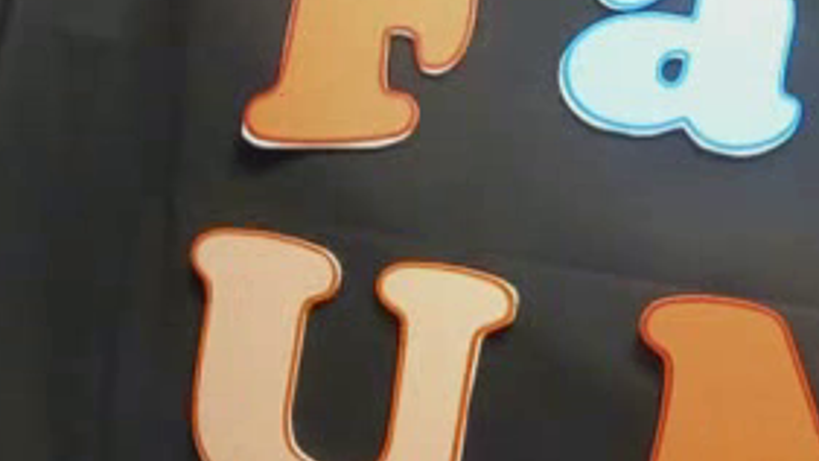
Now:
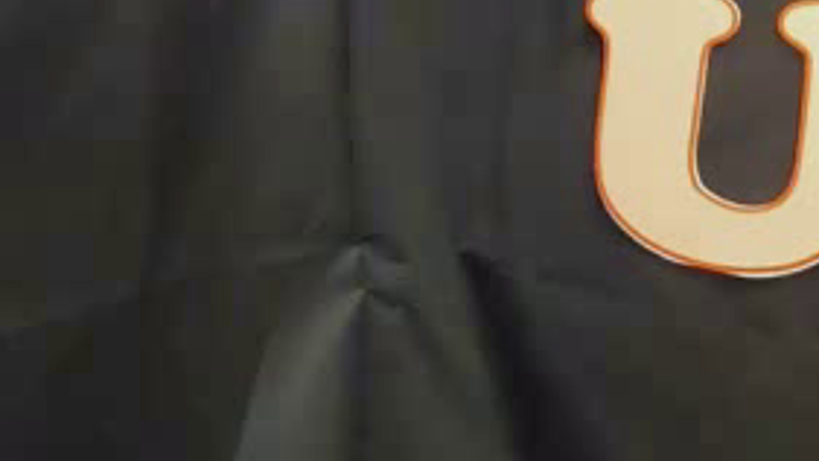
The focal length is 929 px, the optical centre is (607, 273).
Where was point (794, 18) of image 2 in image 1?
[393, 281]
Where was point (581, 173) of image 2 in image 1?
[180, 425]
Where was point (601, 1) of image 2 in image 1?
[206, 247]
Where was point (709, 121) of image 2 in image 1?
[304, 382]
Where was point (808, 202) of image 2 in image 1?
out of view
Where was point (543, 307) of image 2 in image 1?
out of view
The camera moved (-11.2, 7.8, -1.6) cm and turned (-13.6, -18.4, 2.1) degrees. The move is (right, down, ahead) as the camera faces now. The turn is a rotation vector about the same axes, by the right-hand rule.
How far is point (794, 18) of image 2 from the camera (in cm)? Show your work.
In image 1: (393, 281)
Lens distortion: too large to triangulate
Depth by eye ≈ 87.4 cm
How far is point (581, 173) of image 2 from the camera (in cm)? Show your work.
In image 1: (180, 425)
Lens distortion: too large to triangulate
Depth by eye ≈ 100.9 cm
